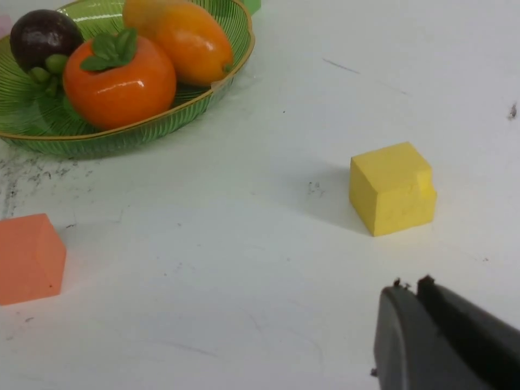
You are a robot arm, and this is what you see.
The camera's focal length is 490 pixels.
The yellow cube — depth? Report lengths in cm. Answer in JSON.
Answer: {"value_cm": 25.6}
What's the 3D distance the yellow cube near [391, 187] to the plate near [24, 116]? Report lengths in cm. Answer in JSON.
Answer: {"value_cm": 30.5}
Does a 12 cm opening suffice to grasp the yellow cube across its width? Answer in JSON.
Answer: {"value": true}
